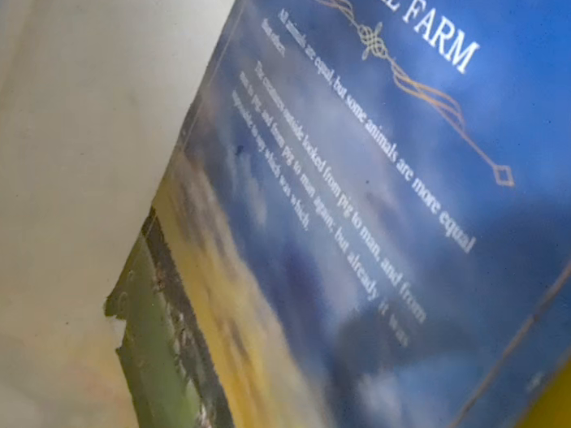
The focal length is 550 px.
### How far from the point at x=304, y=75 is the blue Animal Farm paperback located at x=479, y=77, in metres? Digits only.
0.055

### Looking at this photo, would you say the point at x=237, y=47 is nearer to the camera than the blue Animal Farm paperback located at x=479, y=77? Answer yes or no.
No.

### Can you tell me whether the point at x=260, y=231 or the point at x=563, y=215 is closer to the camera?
point at x=563, y=215

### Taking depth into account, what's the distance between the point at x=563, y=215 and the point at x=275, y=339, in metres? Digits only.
0.080

